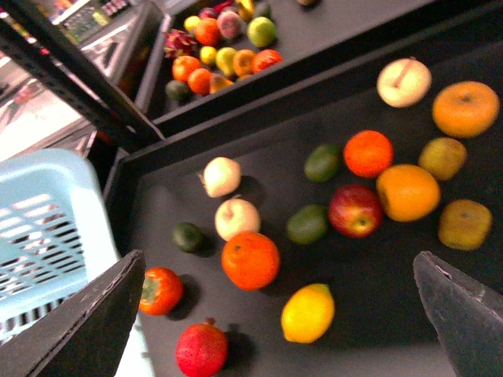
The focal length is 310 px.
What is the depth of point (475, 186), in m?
0.47
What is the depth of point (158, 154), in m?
0.84
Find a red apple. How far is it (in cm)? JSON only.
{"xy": [354, 210], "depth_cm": 46.7}
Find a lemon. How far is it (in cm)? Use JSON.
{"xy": [307, 312], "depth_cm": 42.9}
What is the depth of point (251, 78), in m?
0.81
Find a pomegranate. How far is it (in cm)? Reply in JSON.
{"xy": [201, 349], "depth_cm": 45.9}
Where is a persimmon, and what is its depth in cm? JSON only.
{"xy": [160, 289], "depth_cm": 57.0}
